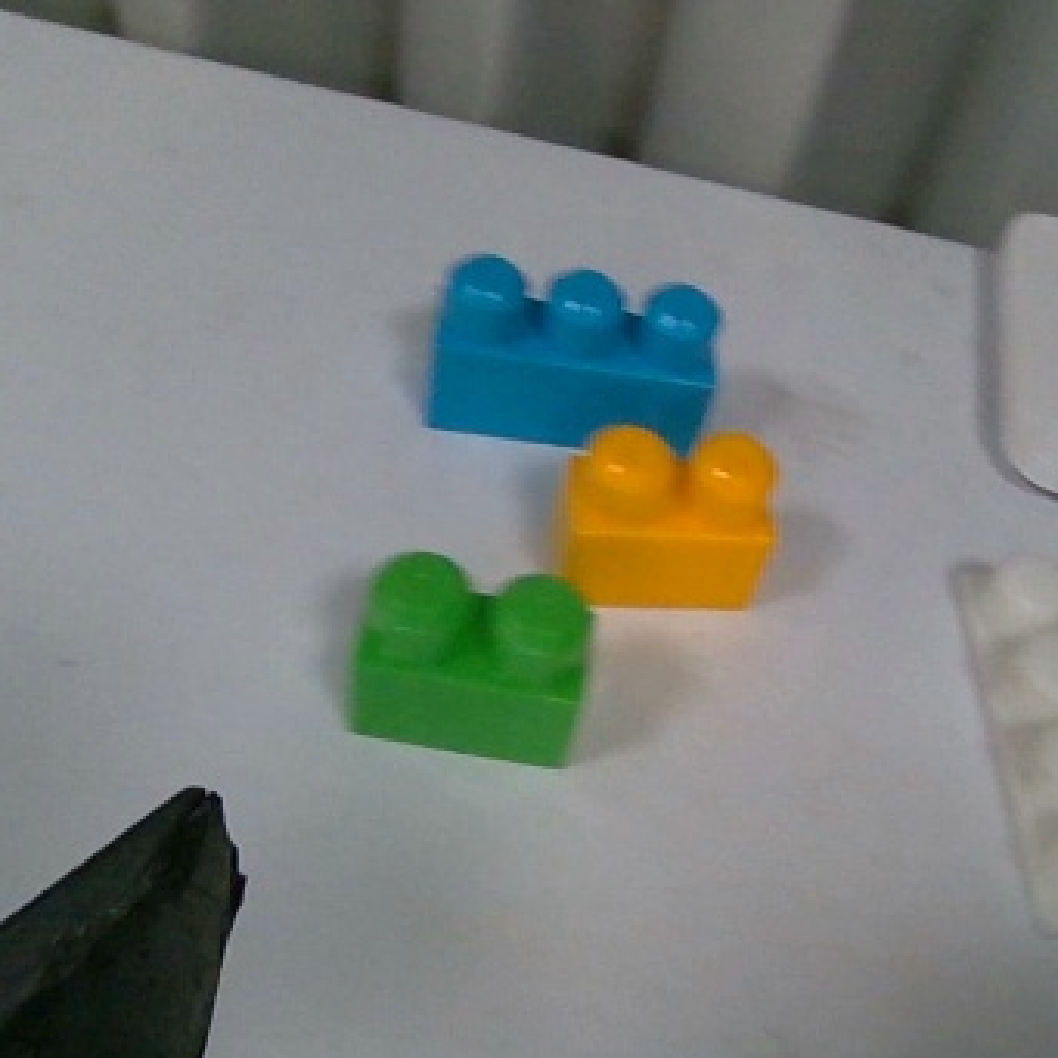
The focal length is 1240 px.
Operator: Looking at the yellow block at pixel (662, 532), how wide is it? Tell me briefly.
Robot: 2.6 in wide.
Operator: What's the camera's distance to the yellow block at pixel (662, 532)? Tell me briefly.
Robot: 14.7 in.
